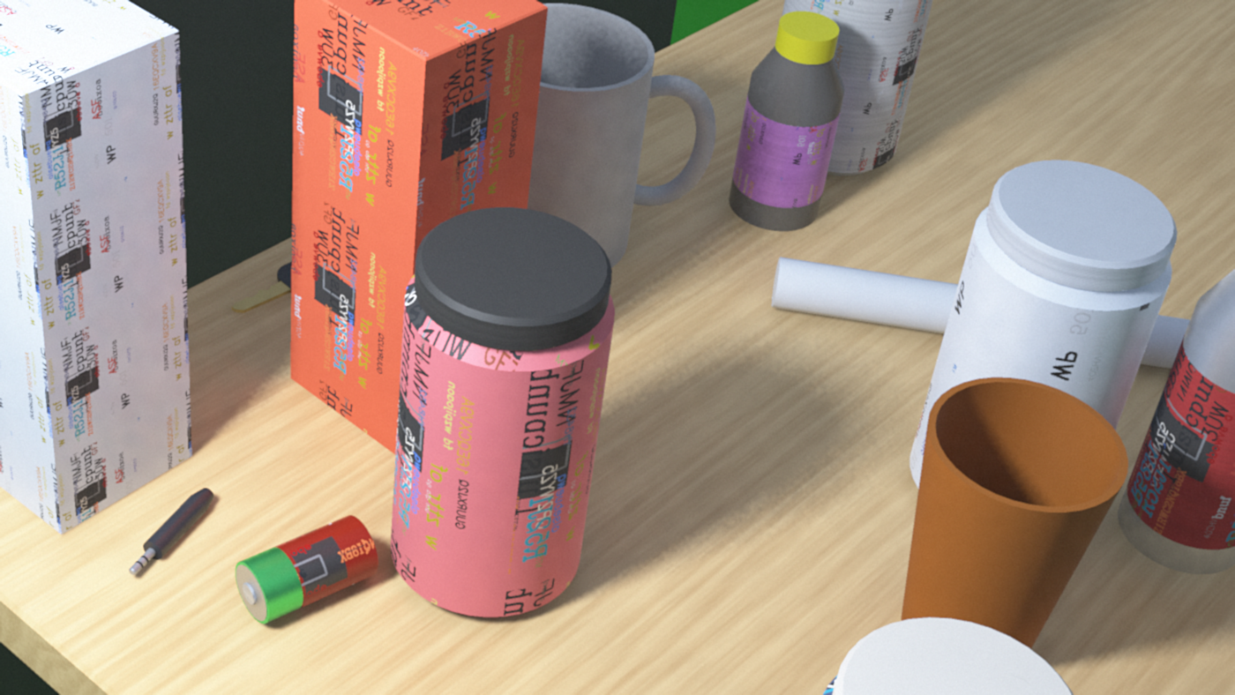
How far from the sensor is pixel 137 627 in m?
0.740

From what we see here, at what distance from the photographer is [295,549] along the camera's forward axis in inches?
29.36

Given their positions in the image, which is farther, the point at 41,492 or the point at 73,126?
the point at 41,492

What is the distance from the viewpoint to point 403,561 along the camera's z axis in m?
0.761

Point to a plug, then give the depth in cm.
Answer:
(174,527), 77.1 cm

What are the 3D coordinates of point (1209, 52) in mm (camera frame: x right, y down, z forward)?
(372, -186, 1209)

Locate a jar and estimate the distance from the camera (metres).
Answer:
(499, 409), 0.690 metres

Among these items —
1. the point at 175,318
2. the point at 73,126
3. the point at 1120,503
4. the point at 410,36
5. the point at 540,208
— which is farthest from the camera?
the point at 540,208

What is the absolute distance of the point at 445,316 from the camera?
26.67 inches

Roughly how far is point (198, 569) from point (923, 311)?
1.213 feet

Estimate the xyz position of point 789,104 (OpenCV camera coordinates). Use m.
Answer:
(0.085, -0.120, 0.953)

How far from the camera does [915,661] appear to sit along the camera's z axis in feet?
2.046

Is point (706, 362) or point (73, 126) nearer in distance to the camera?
point (73, 126)

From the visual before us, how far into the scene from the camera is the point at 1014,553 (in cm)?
71.3

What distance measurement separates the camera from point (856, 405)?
895 millimetres

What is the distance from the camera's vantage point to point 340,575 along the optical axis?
75.1cm

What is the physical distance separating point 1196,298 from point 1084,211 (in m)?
0.257

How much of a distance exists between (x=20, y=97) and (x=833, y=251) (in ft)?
1.530

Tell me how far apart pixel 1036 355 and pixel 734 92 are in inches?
15.06
